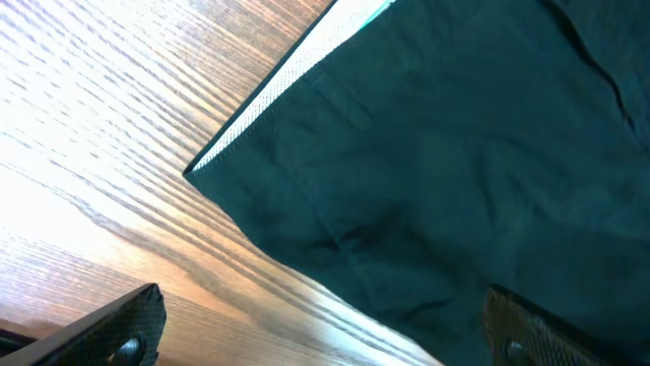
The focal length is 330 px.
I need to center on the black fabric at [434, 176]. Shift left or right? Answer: Right.
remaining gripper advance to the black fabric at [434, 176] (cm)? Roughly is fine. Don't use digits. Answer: Fifteen centimetres.
